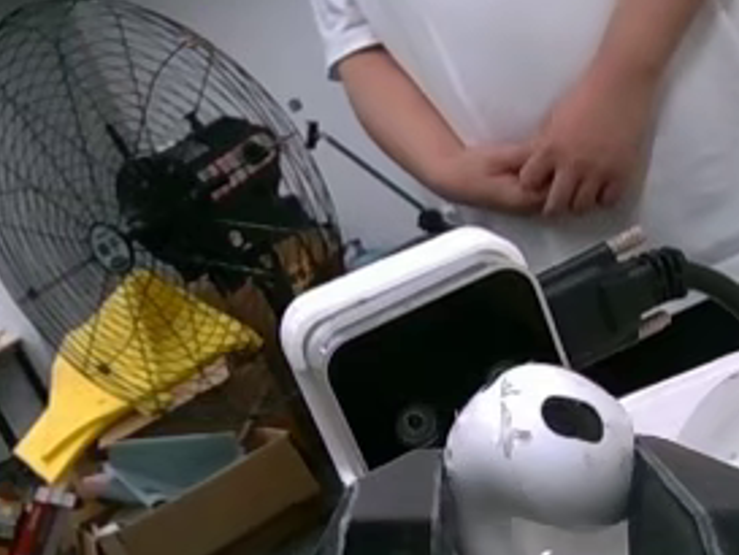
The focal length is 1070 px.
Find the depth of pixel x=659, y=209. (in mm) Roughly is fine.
940
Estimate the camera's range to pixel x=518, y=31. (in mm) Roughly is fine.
958
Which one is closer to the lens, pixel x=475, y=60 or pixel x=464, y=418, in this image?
pixel x=464, y=418
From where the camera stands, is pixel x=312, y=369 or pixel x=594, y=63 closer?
pixel x=312, y=369
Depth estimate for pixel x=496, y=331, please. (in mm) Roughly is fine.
190
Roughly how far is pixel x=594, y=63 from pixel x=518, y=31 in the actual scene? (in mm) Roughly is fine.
90
